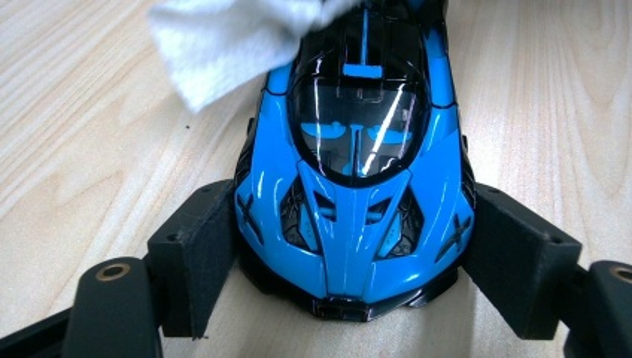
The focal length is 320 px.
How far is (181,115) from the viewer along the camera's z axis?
131mm

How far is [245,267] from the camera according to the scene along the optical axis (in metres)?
0.09

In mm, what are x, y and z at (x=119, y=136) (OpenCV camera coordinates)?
(-77, -17, 126)

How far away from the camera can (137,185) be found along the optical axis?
0.12 m

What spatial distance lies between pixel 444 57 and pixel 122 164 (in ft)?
0.39

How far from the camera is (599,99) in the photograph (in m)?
0.13

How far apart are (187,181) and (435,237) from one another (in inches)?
3.39

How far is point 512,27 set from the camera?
0.16 meters

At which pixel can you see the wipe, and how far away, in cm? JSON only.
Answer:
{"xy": [231, 36], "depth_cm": 10.6}

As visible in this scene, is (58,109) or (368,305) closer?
(368,305)

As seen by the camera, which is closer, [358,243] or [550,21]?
[358,243]

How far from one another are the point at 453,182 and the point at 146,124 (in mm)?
115

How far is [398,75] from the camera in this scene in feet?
0.30

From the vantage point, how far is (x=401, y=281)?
0.247ft

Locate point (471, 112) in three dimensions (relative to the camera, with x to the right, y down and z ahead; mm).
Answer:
(63, -27, 131)

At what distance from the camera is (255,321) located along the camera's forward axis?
0.09 meters

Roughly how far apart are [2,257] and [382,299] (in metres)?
0.12

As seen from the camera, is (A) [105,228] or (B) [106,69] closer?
(A) [105,228]
